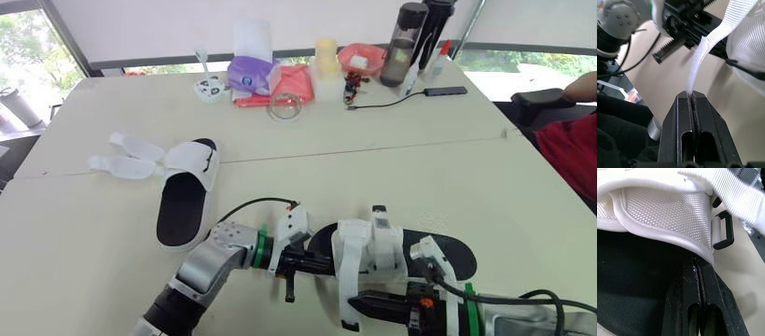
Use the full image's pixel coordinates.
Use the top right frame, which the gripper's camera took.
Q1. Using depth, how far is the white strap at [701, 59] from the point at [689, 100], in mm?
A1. 28 millimetres

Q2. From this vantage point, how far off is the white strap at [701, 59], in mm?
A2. 86 millimetres

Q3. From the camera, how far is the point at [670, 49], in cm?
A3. 15.9 centimetres

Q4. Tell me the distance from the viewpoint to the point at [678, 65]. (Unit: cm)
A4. 25.7 centimetres

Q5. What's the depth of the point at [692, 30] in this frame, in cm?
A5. 14.1 centimetres

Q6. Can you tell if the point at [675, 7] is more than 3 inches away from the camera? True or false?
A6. True

